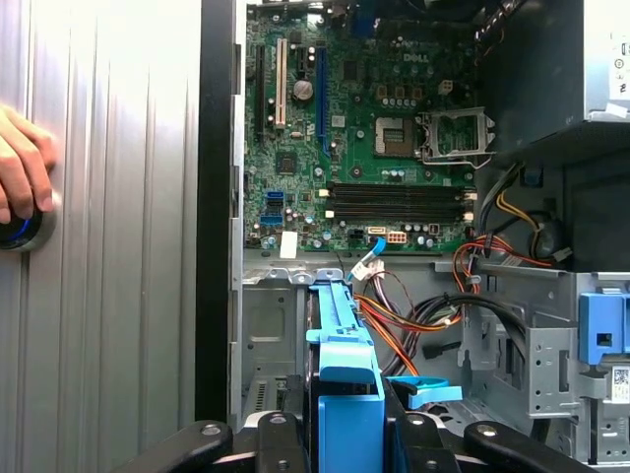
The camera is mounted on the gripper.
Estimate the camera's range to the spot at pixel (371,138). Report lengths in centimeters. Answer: about 40.1 cm
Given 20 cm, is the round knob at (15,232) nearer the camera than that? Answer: no
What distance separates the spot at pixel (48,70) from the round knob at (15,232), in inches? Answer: about 6.7 in
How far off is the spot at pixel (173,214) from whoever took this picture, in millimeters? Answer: about 403 mm
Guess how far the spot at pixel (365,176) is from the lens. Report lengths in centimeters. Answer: about 40.1 cm
